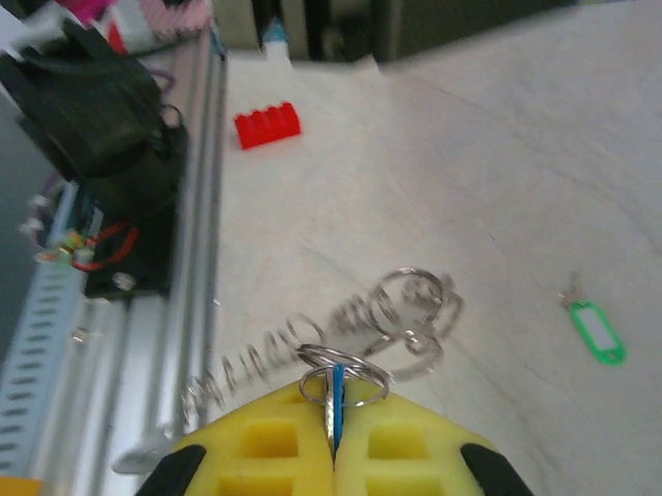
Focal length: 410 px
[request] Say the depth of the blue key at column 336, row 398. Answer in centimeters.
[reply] roughly 7.7 centimeters
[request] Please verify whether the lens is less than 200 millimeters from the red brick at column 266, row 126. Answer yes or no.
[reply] no
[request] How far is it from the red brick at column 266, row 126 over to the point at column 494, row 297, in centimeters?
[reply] roughly 26.4 centimeters
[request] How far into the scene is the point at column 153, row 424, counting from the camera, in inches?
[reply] roughly 10.6 inches
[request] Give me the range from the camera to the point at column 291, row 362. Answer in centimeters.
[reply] roughly 28.7 centimeters
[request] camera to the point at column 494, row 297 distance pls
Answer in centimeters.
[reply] roughly 30.6 centimeters
